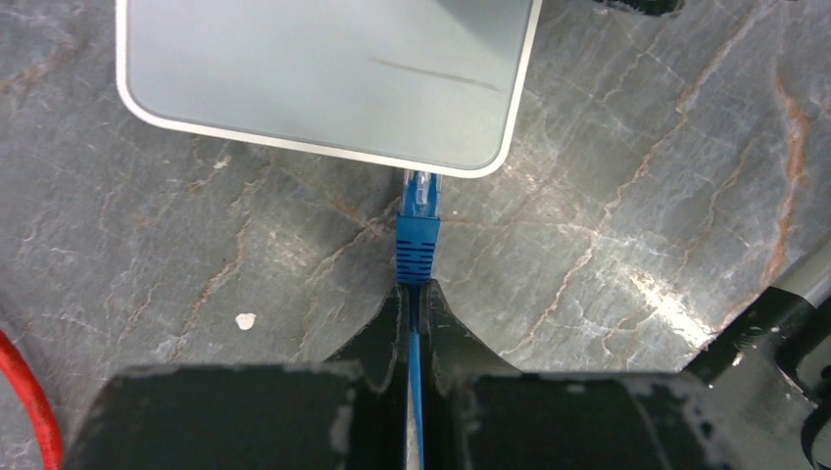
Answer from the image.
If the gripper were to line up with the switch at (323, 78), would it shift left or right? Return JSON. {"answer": "left"}
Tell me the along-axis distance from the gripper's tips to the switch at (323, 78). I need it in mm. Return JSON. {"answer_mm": 24}
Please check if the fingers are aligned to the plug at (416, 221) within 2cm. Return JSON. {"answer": false}
